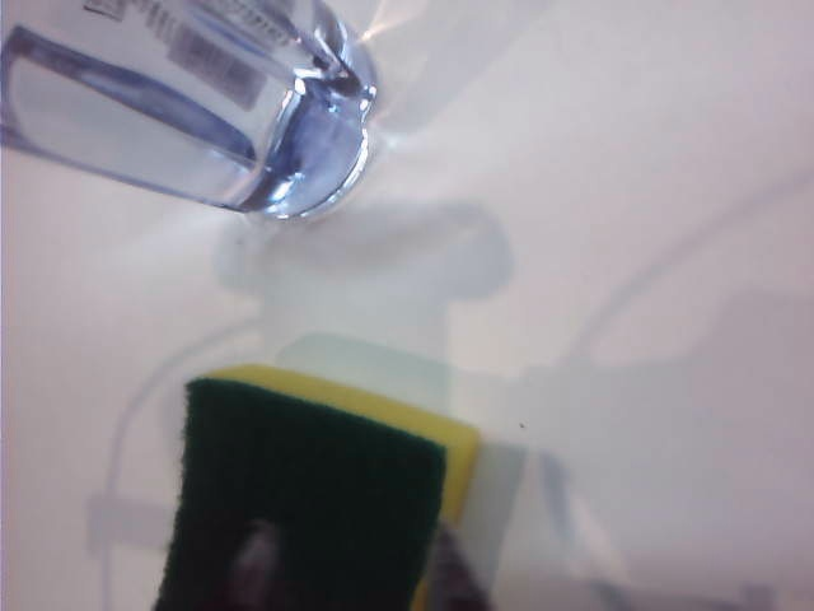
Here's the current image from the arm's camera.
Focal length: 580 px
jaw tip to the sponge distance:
4.2 centimetres.
